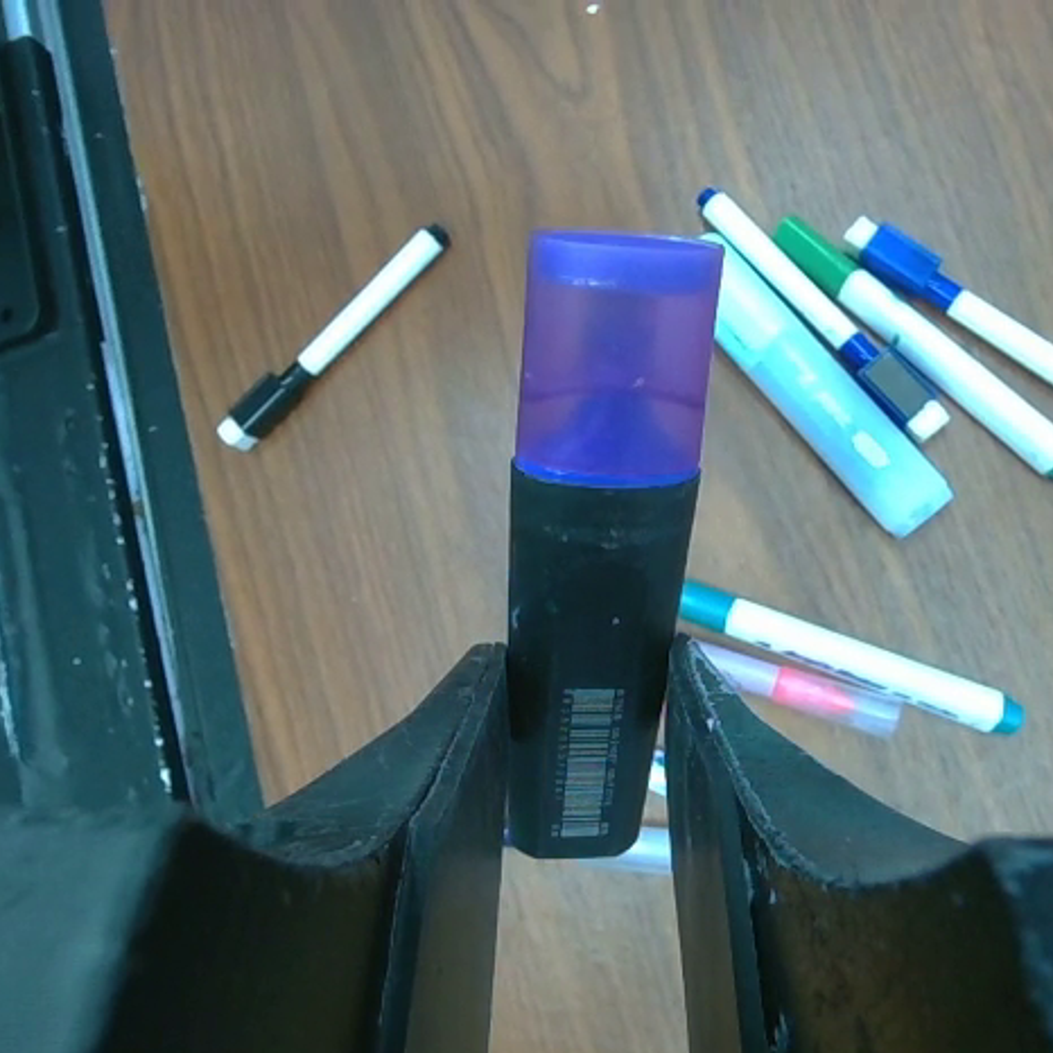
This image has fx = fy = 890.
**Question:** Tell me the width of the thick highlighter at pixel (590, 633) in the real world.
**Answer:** It's about 1.0 in across.

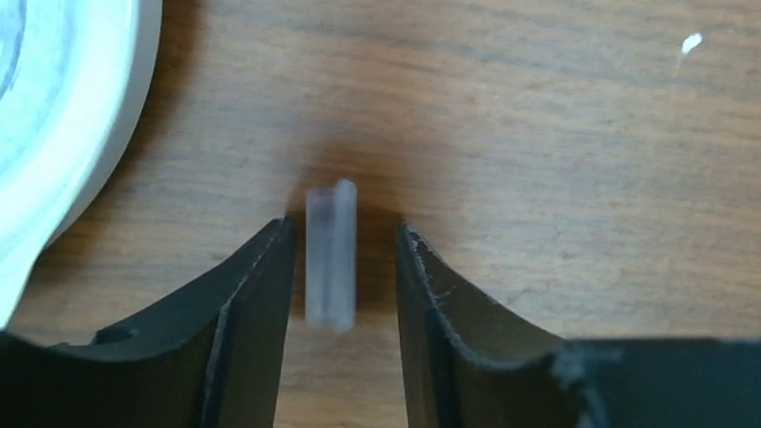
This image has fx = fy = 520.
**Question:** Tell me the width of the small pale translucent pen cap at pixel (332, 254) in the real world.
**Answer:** It's about 0.6 in across.

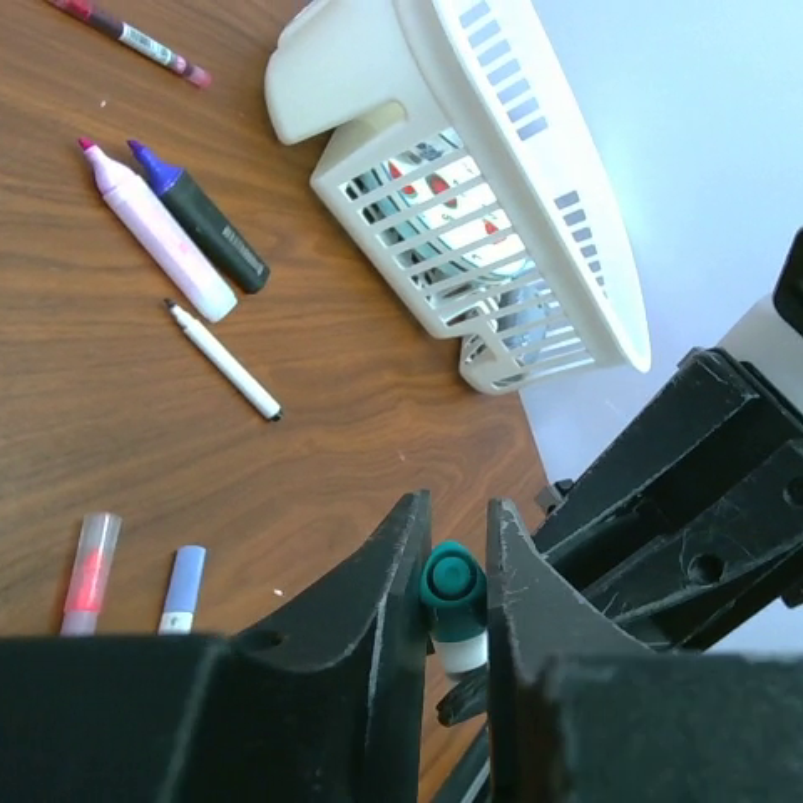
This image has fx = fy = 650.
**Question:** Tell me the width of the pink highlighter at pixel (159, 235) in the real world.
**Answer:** It's about 0.9 in across.

